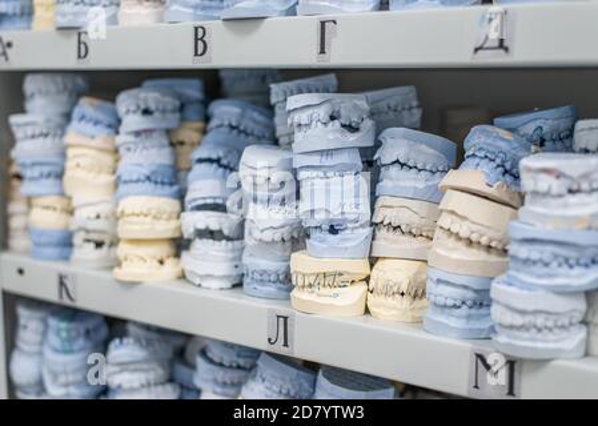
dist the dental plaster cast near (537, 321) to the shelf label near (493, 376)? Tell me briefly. I get 5.8 cm.
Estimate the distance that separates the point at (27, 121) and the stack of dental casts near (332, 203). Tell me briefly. About 37.3 cm.
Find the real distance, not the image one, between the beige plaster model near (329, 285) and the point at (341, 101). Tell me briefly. About 14.6 cm.
